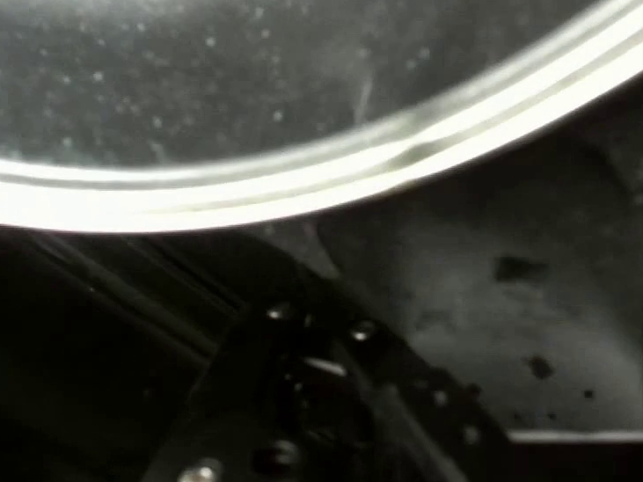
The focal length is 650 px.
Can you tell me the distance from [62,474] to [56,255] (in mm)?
81

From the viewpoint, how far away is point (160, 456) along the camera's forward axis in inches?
3.66

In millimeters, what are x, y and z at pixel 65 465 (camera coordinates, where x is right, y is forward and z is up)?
(-93, 250, -82)

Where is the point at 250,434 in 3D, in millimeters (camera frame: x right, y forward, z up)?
(-10, 95, -28)

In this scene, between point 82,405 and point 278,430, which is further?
point 82,405

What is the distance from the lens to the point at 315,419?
3.92 inches

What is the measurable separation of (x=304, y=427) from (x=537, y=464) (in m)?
0.035

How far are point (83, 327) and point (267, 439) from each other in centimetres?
19.0

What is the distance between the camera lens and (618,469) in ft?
0.281

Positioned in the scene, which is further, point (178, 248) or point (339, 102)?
point (178, 248)

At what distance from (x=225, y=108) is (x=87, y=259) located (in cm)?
14.1

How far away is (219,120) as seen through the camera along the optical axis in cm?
14.5

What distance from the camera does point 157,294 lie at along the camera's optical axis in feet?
0.887

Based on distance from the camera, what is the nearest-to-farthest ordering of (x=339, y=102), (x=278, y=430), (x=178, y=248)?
1. (x=278, y=430)
2. (x=339, y=102)
3. (x=178, y=248)

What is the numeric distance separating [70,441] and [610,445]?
0.216 metres

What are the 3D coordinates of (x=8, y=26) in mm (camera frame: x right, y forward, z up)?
(-68, 148, 47)

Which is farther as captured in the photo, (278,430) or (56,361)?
(56,361)

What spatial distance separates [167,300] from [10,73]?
0.446 feet

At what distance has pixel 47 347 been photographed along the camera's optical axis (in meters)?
0.257

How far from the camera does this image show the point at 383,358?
112mm

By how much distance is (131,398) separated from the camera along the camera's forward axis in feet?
0.882

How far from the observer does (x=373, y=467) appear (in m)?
0.117

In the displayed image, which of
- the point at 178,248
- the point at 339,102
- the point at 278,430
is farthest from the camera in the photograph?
the point at 178,248
